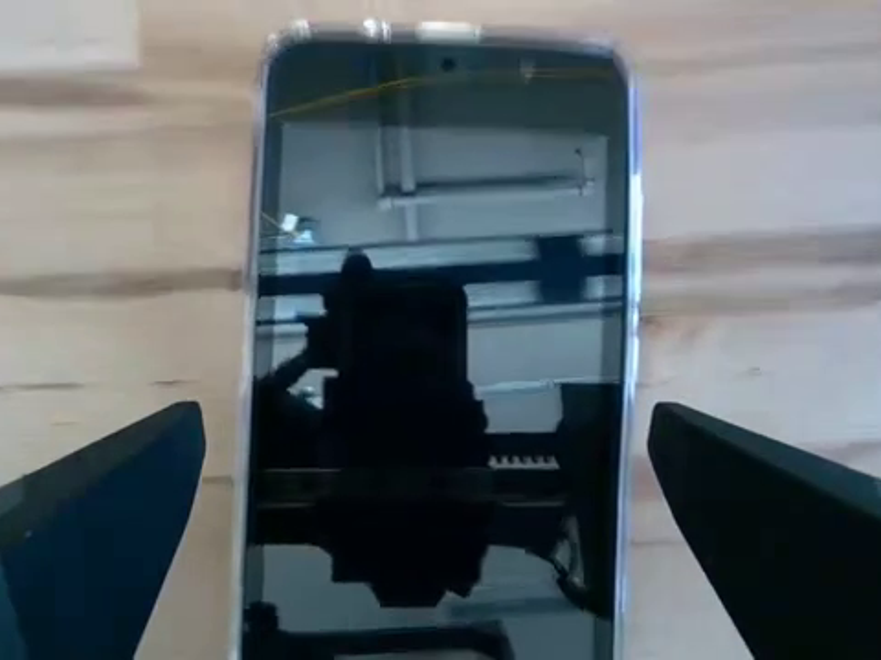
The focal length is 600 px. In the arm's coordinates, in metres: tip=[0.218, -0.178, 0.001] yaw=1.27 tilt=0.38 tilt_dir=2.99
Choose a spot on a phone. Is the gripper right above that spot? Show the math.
Phone: at (437, 330)
Where the gripper would land: (431, 421)
Error right in the image ~ 0.002 m
Error up in the image ~ 0.018 m
Image right, in the arm's axes = (cos(yaw), sin(yaw)) = (cos(1.27), sin(1.27)) = (0.296, 0.955)
Image up, in the arm's axes = (-sin(yaw), cos(yaw)) = (-0.955, 0.296)
Move = error right * image right + error up * image up = 0.002 * (0.296, 0.955) + 0.018 * (-0.955, 0.296) = (-0.017, 0.007) m
New position = tip + move = (0.218, -0.178) + (-0.017, 0.007) = (0.201, -0.171) m
Length of the move = sqrt((-0.017)**2 + 0.007**2) = 0.018 m
Lined up (within 0.02 m)? 0.018 < 0.02, so yes
